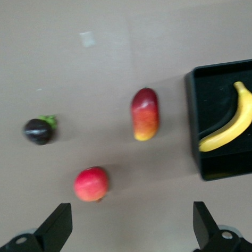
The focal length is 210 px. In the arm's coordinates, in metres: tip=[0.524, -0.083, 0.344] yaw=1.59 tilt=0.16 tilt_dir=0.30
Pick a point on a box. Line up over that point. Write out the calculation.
Box: pixel (195, 137)
Going straight down, the gripper lands at: (135, 124)
Error right in the picture ≈ 0.126 m
Error up in the picture ≈ -0.023 m
Picture right, in the arm's axes = (cos(yaw), sin(yaw)) = (cos(1.59), sin(1.59)) = (-0.019, 1.000)
Picture up, in the arm's axes = (-sin(yaw), cos(yaw)) = (-1.000, -0.019)
Move = error right · picture right + error up · picture up = 0.126 · (-0.019, 1.000) + (-0.023) · (-1.000, -0.019) = (0.021, 0.126) m
Target = tip + move = (0.524, -0.083) + (0.021, 0.126) = (0.545, 0.043) m
Length of the move = √(0.021² + 0.126²) = 0.128 m
Lined up to begin with (within 0.02 m)? 0.128 ≥ 0.02, so no
